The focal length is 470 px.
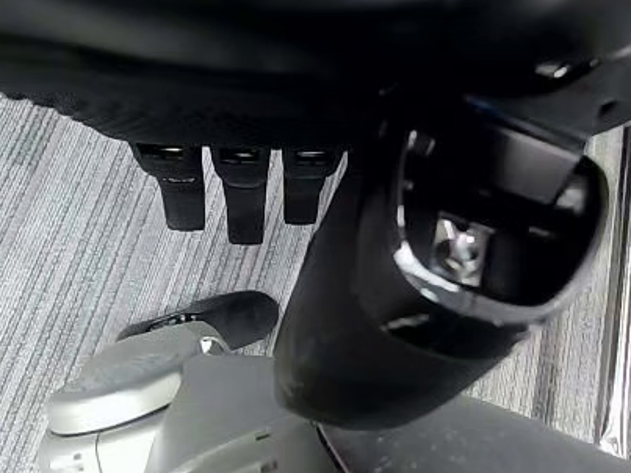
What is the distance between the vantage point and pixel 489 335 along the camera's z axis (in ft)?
0.198

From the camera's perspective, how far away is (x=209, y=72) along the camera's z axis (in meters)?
0.060

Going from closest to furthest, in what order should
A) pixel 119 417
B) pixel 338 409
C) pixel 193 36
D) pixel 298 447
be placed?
pixel 193 36 < pixel 338 409 < pixel 298 447 < pixel 119 417

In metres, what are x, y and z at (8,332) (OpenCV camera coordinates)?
(-0.325, 0.102, 0.494)

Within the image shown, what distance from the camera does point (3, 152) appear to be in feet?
1.730

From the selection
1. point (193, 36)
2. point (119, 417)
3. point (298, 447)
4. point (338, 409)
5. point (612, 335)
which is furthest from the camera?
point (612, 335)

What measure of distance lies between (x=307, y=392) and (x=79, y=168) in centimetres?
54.6

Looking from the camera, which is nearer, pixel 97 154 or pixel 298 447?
pixel 298 447

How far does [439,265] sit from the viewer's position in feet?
0.207

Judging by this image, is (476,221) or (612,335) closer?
(476,221)

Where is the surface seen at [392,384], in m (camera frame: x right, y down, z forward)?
(0.011, 0.022, 0.071)

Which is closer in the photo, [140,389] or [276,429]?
[276,429]

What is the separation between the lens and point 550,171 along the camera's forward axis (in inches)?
2.53

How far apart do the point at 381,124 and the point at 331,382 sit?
4.2cm

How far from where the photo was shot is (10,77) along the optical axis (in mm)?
60

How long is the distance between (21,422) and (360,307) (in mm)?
548

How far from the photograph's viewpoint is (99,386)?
0.238 metres

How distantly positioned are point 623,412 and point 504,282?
1.887 ft

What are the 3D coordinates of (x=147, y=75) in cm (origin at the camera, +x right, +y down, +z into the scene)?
(-2.2, -2.1, 6.1)

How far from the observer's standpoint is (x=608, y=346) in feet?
1.783

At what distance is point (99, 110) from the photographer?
69 mm

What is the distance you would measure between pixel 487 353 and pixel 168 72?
0.055 m
